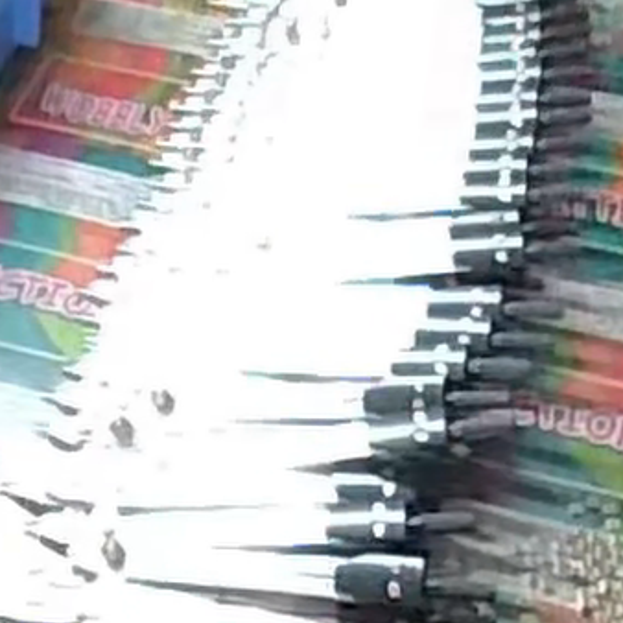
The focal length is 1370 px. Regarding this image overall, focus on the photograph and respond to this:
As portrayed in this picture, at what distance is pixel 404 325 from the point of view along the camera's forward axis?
1.408 ft

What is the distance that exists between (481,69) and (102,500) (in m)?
0.232

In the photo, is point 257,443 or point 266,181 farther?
point 266,181

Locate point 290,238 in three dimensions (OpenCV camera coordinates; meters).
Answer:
(-0.007, -0.025, 0.472)

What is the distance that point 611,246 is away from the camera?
0.520 metres

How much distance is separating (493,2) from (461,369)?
0.208 m

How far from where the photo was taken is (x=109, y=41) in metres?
0.581

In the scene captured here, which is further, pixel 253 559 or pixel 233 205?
pixel 233 205

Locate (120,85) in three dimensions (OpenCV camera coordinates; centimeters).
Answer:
(-7.8, -9.3, 55.9)

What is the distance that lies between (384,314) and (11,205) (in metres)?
0.153

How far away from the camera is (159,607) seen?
0.371 metres

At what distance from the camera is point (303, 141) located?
0.515 meters

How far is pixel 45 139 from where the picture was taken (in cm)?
53.1

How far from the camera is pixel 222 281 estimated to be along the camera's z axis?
459 millimetres

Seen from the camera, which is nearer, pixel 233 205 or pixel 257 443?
pixel 257 443

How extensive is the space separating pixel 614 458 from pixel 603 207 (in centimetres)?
12.4

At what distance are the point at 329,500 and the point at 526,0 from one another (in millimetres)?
254

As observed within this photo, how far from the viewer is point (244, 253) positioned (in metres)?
0.469

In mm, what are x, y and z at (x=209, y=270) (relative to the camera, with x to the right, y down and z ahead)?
(-35, -14, 463)

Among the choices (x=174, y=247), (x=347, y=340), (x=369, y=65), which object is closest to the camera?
(x=347, y=340)

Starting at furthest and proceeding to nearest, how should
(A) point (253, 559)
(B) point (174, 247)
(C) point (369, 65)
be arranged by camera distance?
1. (C) point (369, 65)
2. (B) point (174, 247)
3. (A) point (253, 559)

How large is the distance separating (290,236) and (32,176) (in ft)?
0.360

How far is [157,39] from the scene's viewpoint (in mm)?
584
